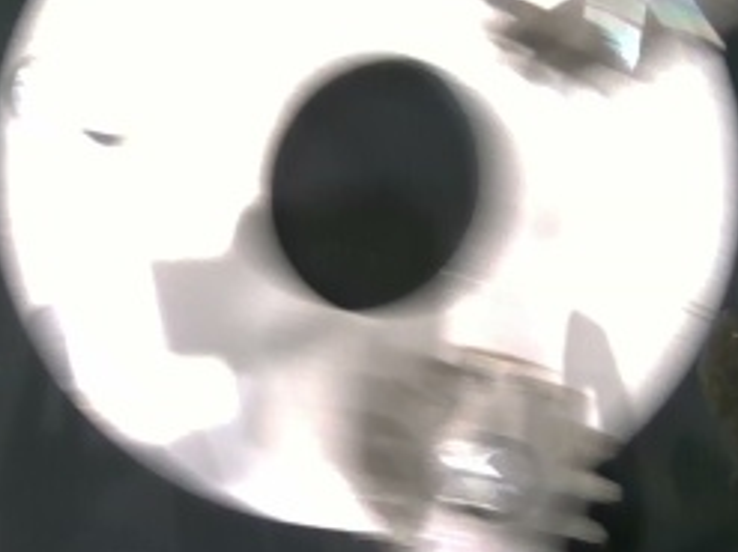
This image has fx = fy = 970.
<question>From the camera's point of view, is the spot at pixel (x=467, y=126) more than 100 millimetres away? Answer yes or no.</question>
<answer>yes</answer>
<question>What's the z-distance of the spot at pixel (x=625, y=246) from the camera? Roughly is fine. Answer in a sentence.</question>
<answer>The picture puts the spot at pixel (x=625, y=246) at a depth of 197 millimetres.</answer>
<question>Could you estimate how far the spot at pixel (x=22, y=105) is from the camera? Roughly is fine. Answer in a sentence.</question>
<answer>The camera is separated from the spot at pixel (x=22, y=105) by 181 millimetres.</answer>
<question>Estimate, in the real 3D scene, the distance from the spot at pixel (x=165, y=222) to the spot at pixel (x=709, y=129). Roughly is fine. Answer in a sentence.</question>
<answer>The spot at pixel (x=165, y=222) and the spot at pixel (x=709, y=129) sit about 106 millimetres from each other.</answer>
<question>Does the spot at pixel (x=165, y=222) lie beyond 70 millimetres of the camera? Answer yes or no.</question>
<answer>yes</answer>
